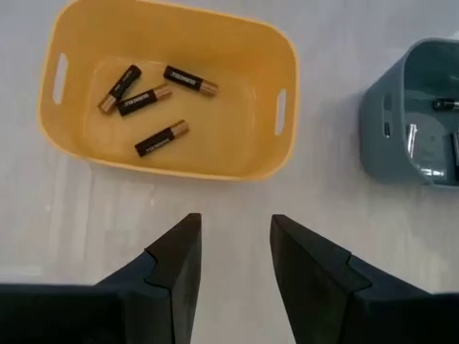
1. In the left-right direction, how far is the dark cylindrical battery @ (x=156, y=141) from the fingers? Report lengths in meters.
With respect to the gripper tips, the lateral displacement of the dark cylindrical battery @ (x=156, y=141) is 0.042 meters to the left.
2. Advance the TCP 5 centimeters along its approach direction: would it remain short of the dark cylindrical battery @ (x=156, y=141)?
Yes
